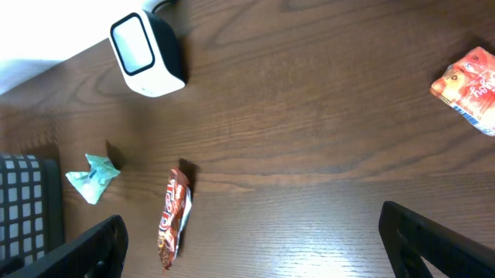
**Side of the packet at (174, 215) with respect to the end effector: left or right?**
Left, judging by the image.

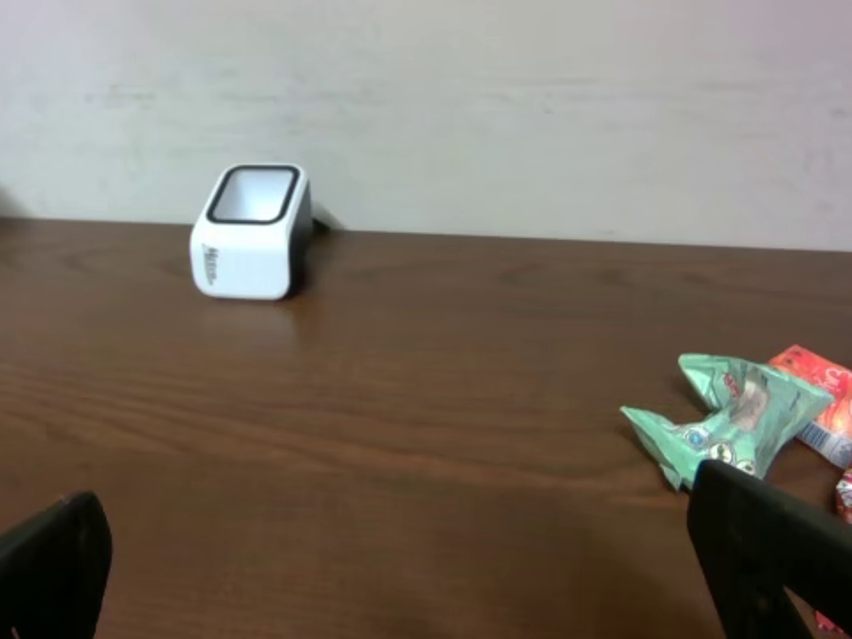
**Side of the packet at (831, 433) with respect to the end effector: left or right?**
Right, judging by the image.

